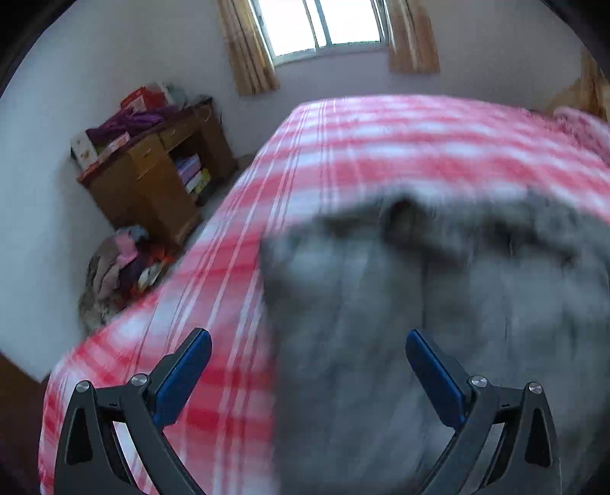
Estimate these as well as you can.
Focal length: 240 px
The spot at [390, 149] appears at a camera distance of 16.3 inches.
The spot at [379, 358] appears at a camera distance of 5.9 inches.
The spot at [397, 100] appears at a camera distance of 31.4 inches.
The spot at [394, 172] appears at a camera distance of 13.5 inches.
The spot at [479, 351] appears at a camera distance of 5.1 inches.
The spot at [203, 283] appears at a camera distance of 10.4 inches.
